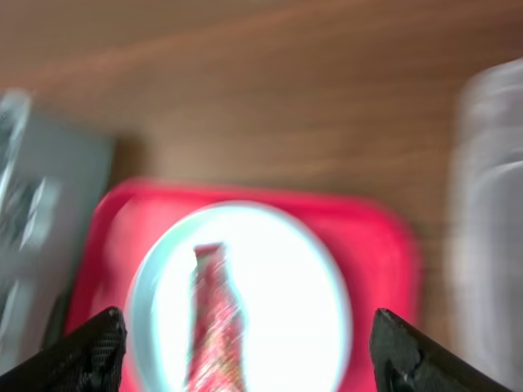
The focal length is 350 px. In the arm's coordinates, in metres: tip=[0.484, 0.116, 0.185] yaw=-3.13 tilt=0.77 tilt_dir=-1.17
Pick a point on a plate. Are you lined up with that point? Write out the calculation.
Plate: at (286, 277)
Where the gripper would land if lowered straight down: (331, 306)
Error right in the image ~ -0.036 m
Error up in the image ~ 0.020 m
Image right, in the arm's axes = (cos(yaw), sin(yaw)) = (cos(-3.13), sin(-3.13)) = (-1.000, -0.012)
Image up, in the arm's axes = (-sin(yaw), cos(yaw)) = (0.012, -1.000)
Move = error right * image right + error up * image up = -0.036 * (-1.000, -0.012) + 0.020 * (0.012, -1.000) = (0.036, -0.020) m
Target = tip + move = (0.484, 0.116) + (0.036, -0.020) = (0.520, 0.096) m
Length of the move = sqrt(0.036**2 + (-0.020)**2) = 0.041 m
Lined up (within 0.02 m)? 0.041 >= 0.02, so no
